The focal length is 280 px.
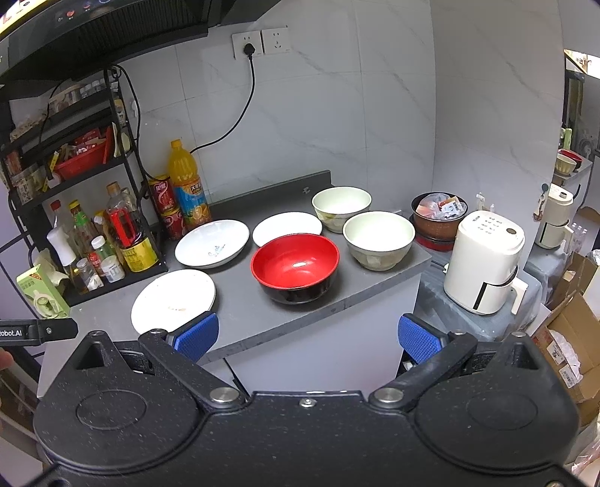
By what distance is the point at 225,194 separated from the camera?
0.82 m

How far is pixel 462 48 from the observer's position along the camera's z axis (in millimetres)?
722

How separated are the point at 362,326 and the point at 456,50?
3.438ft

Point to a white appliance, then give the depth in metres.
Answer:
[484,262], 0.612 metres

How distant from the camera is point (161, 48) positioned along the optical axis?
0.50 m

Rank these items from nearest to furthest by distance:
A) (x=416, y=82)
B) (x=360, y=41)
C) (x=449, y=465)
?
(x=449, y=465) → (x=360, y=41) → (x=416, y=82)

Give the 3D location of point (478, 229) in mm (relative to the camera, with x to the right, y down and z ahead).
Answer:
(446, -48, 639)

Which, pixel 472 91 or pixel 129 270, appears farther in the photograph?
pixel 472 91

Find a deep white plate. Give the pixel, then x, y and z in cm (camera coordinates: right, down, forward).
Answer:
(212, 242), at (-26.1, -1.3, 70.5)

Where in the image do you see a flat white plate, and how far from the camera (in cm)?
(173, 300), 53.6 cm

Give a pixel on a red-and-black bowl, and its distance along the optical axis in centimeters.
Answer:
(294,267), 55.8 centimeters

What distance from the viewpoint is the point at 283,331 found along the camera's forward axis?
0.48 meters

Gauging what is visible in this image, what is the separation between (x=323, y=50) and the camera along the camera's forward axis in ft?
2.31

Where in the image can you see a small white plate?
(287,229)

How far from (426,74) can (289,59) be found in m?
0.58

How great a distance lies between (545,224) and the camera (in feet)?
2.71

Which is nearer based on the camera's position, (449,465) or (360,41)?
(449,465)

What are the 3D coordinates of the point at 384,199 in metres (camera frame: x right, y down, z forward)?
(0.306, -0.201, 1.109)

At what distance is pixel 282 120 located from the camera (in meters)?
0.78

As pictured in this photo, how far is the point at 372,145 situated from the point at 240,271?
0.68 m

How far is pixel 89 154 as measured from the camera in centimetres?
46.4

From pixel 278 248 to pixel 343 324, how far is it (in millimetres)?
208
